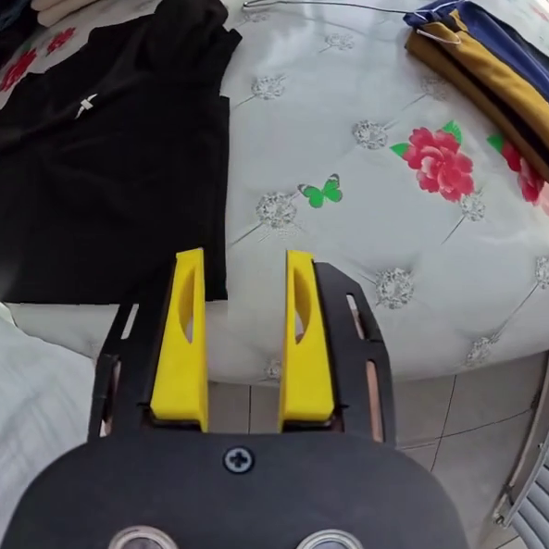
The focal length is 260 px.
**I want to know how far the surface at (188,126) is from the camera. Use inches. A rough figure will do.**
Around 9 in.

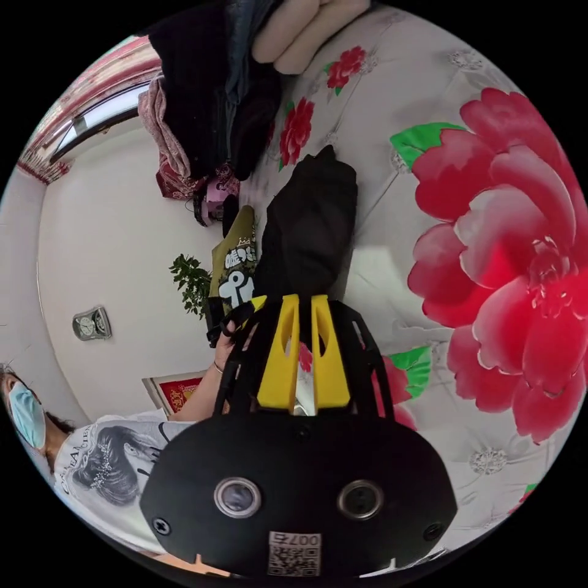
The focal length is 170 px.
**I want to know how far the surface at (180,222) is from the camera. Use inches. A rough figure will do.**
Around 43 in.

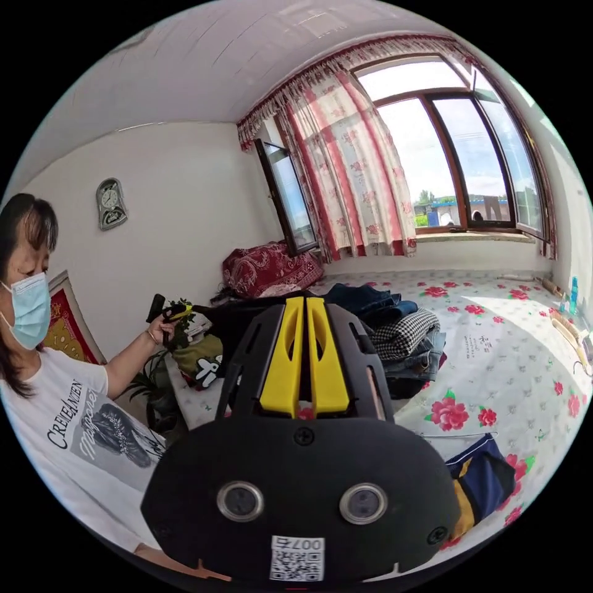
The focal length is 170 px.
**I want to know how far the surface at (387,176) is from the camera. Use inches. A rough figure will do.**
Around 48 in.

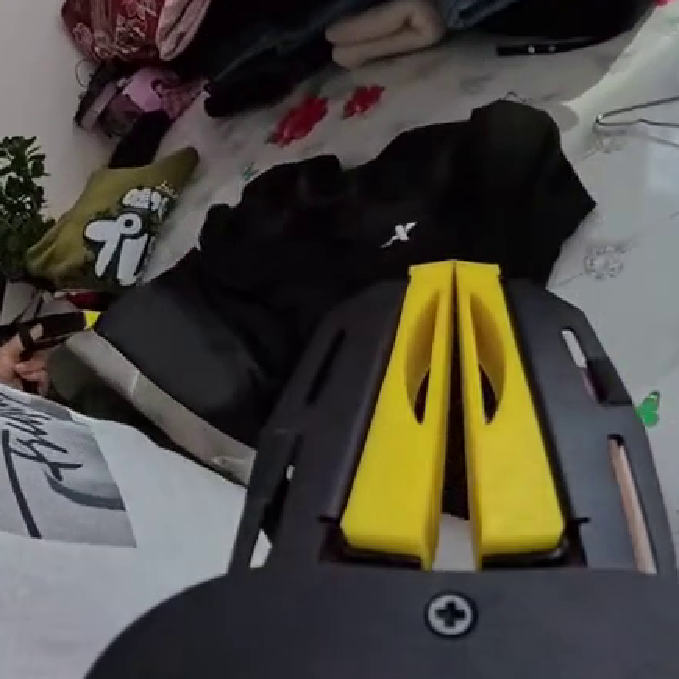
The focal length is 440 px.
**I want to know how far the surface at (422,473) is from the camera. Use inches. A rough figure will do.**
Around 3 in.

